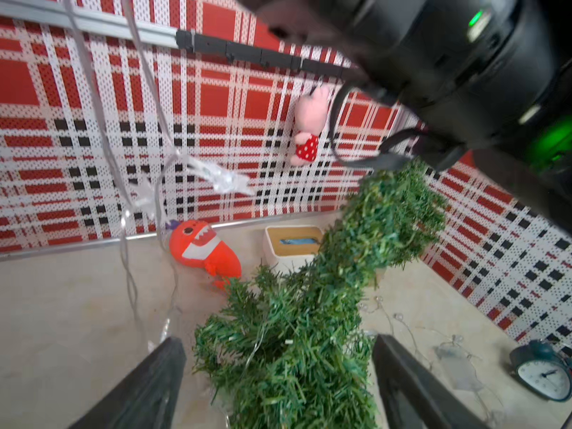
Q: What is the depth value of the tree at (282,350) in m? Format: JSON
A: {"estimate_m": 0.216}
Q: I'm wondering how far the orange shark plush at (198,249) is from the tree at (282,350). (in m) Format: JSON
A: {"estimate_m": 0.385}
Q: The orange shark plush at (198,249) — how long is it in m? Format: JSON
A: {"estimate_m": 0.169}
